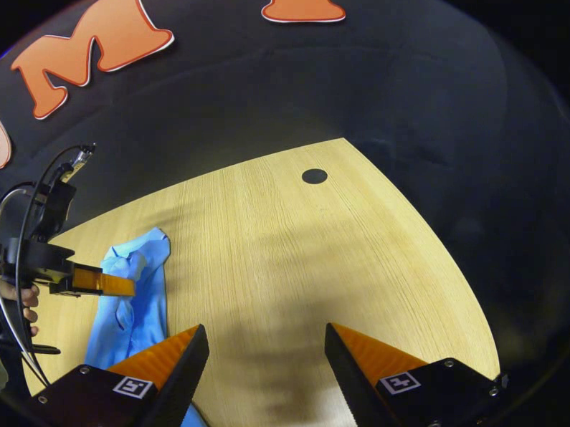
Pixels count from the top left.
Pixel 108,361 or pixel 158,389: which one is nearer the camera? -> Pixel 158,389.
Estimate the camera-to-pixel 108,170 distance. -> 43.6 cm.
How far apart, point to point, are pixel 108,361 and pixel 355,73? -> 77.0 cm.
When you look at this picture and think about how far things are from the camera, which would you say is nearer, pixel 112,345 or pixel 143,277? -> Pixel 112,345.
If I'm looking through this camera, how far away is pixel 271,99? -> 42.5 cm.
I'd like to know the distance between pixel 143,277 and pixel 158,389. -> 36.2 cm.
